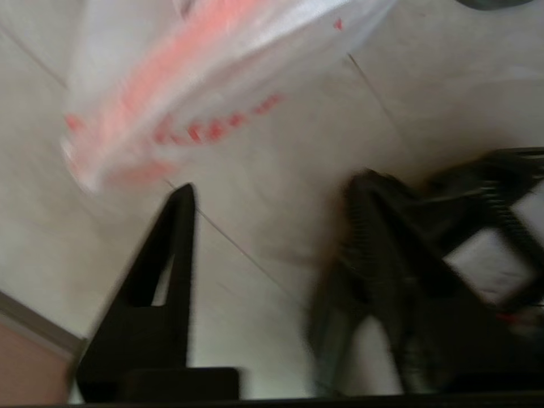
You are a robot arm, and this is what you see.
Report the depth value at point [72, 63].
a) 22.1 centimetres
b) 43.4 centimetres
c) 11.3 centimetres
b
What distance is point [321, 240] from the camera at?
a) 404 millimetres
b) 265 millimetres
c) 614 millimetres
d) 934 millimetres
c
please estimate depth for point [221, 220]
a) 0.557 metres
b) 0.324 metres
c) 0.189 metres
a
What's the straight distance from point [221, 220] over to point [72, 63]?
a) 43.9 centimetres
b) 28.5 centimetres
b
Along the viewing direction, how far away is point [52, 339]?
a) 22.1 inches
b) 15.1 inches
a
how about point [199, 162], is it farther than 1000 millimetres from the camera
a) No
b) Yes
a
